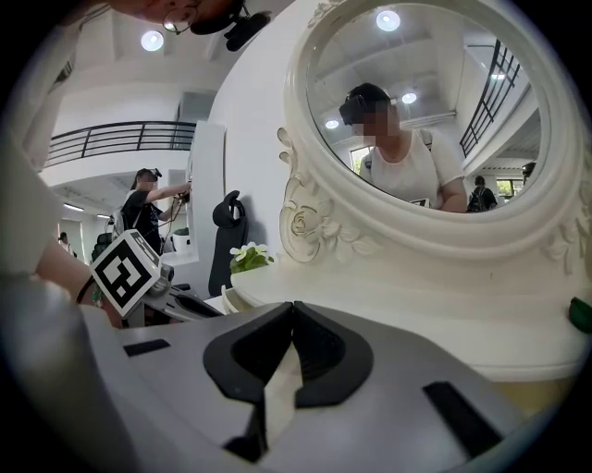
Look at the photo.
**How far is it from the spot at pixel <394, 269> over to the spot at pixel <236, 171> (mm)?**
937

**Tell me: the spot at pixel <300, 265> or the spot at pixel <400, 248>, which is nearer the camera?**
spot at pixel <400, 248>

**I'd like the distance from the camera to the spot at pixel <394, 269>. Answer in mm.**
162

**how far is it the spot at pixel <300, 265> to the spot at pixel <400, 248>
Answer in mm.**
193

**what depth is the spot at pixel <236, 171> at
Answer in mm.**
808

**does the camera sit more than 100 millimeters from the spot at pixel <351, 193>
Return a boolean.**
true

